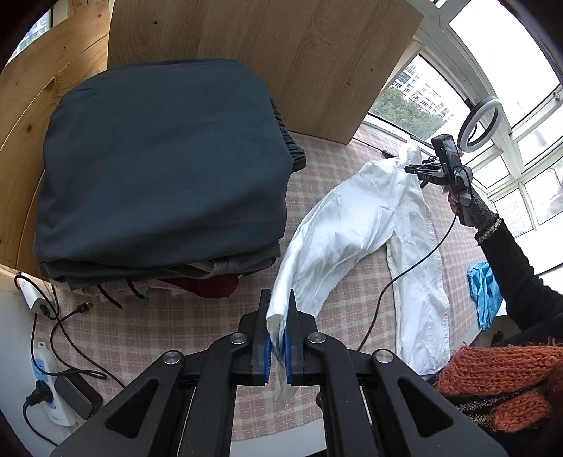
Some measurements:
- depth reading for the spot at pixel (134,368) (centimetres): 20.3
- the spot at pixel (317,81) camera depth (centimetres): 34.7
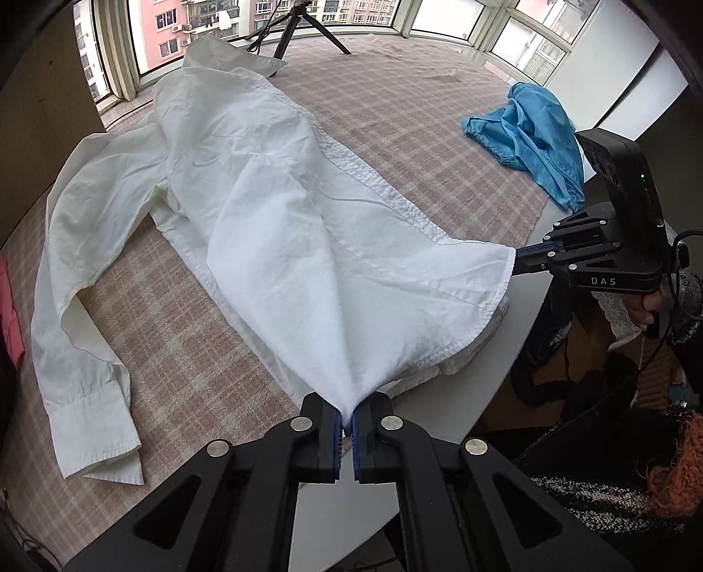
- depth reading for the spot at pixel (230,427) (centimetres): 17.6
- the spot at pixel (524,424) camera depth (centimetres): 68.7
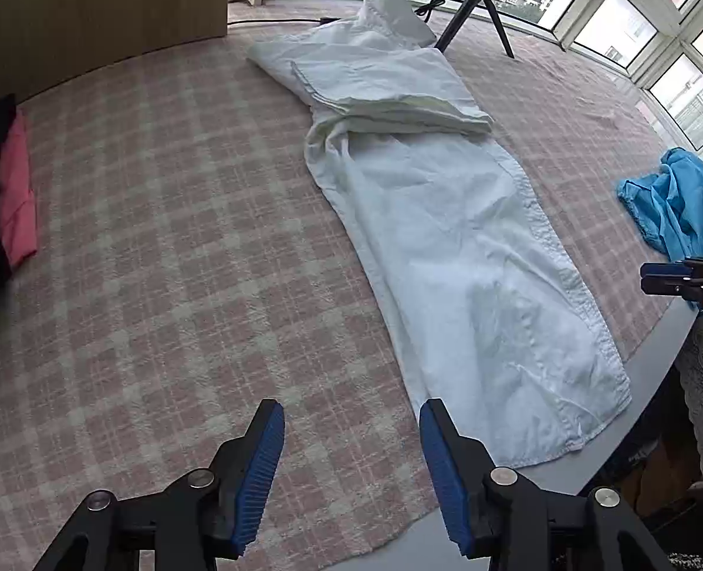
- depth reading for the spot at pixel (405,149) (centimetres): 33.2
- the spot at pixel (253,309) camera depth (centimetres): 23.9
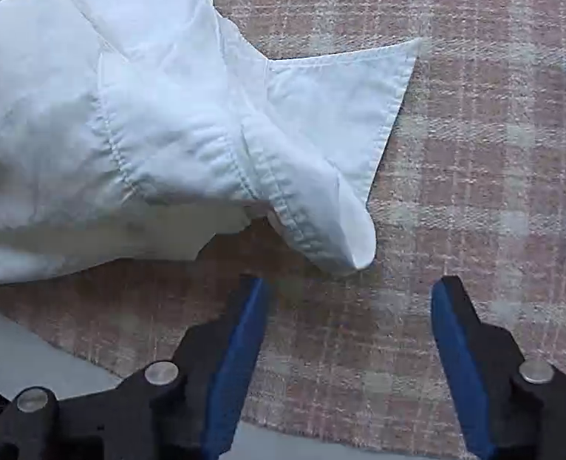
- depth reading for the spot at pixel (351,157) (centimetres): 19.3
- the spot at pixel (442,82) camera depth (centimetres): 18.4
